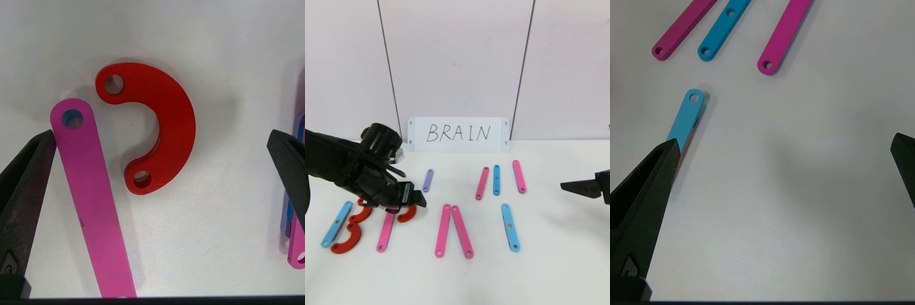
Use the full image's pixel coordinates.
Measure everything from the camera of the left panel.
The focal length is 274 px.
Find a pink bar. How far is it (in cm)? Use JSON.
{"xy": [88, 191], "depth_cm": 13.5}
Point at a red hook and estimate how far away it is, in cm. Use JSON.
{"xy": [177, 125], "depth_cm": 14.1}
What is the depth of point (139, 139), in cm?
14.6
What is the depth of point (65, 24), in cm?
12.3
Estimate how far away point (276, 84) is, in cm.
15.5
